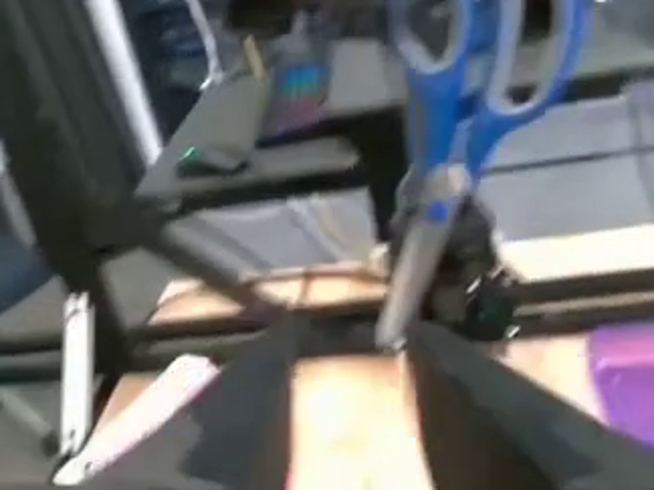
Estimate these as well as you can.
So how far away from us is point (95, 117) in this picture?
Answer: roughly 126.3 in
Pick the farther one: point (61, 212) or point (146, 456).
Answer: point (61, 212)
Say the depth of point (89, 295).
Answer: roughly 25.7 in
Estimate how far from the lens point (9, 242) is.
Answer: roughly 73.2 in
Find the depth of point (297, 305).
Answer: roughly 27.0 in
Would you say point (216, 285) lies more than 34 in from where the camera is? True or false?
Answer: false
